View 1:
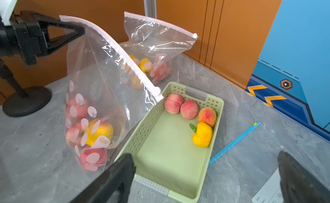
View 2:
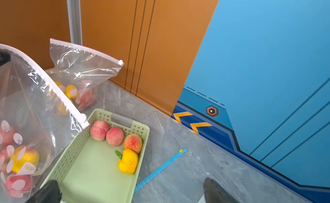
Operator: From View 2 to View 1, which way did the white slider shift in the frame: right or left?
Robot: Right.
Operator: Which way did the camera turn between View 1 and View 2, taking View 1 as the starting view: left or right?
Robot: Right.
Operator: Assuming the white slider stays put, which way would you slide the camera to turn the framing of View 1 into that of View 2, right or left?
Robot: Right.
